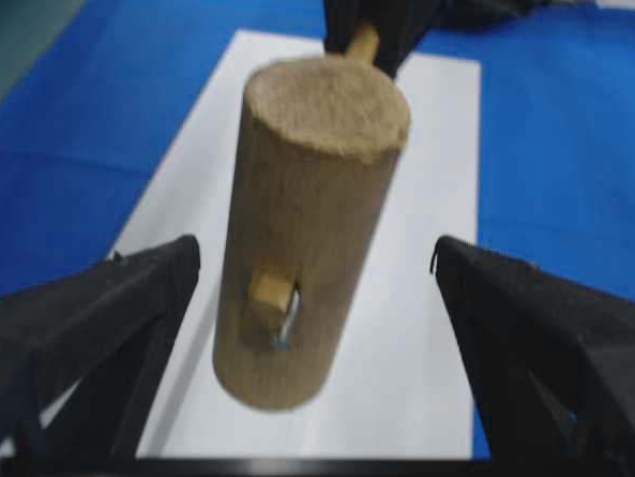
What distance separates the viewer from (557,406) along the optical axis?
12.8 cm

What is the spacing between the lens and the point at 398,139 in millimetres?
154

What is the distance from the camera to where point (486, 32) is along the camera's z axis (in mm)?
652

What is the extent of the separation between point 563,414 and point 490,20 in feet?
1.968

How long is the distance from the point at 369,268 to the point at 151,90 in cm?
25.6

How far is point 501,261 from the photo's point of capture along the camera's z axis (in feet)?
0.454

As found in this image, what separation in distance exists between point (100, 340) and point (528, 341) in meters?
0.069

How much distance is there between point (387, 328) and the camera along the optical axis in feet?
1.285

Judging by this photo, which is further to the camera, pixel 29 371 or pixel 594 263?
pixel 594 263

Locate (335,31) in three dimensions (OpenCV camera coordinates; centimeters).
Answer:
(0.7, -7.4, 24.3)

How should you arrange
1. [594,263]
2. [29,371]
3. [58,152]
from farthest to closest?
1. [58,152]
2. [594,263]
3. [29,371]

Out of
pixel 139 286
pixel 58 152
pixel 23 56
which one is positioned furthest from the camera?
pixel 23 56

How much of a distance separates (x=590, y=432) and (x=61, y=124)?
0.499m

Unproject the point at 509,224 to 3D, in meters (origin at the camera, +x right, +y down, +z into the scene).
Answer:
(0.129, -0.009, 0.462)

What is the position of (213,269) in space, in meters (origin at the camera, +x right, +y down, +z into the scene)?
(-0.064, 0.019, 0.418)

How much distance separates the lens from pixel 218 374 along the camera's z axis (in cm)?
20.8

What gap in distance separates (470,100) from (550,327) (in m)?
0.491

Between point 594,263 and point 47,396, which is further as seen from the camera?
point 594,263

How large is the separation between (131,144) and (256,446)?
27.4 cm

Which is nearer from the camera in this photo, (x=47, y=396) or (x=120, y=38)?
(x=47, y=396)

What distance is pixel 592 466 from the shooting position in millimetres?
88

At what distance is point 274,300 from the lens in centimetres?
16.6

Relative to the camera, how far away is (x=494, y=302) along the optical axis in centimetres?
12.5
